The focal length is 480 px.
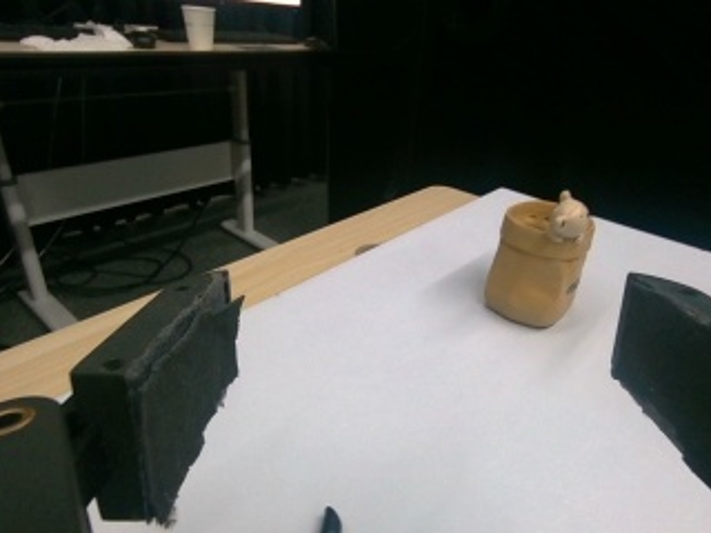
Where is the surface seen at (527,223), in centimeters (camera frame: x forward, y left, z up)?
(36.6, -13.4, 3.4)

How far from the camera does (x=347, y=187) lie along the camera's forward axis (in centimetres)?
171.8

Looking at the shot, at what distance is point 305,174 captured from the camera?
2.56m

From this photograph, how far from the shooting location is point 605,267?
1.530 ft

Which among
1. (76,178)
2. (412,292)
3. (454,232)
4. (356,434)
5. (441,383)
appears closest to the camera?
(356,434)

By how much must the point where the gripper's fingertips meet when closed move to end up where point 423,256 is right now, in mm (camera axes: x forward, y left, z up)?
(354, -50, 16)

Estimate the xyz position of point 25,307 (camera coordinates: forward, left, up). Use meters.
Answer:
(1.557, 1.035, -0.129)

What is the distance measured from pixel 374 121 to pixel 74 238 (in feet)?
4.17

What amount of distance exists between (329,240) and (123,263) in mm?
1534

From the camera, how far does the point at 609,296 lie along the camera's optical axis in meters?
0.42

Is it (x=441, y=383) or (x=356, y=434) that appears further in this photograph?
(x=441, y=383)

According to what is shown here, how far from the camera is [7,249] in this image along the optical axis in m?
1.69

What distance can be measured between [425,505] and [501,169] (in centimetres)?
104.8

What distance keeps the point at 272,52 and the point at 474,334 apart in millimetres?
1066

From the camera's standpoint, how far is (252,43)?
138.3 cm

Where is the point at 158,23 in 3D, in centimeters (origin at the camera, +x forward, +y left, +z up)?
(175.0, 70.3, 87.4)

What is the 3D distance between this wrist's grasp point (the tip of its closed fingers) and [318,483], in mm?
168

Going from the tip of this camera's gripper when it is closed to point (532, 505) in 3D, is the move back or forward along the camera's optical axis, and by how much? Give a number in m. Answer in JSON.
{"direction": "forward", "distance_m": 0.123}

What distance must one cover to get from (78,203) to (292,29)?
1115 millimetres

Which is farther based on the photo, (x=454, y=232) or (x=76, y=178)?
(x=76, y=178)

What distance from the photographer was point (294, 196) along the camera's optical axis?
7.973 ft

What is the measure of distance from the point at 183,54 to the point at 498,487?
3.513 feet

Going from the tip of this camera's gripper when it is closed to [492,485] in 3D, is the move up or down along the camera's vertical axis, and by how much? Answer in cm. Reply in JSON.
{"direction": "down", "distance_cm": 10.6}

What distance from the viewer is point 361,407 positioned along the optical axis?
288mm

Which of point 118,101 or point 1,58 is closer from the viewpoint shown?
point 1,58

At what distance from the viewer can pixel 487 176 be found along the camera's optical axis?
3.978ft

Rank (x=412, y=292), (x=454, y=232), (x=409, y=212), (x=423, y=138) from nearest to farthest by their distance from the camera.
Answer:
(x=412, y=292) → (x=454, y=232) → (x=409, y=212) → (x=423, y=138)
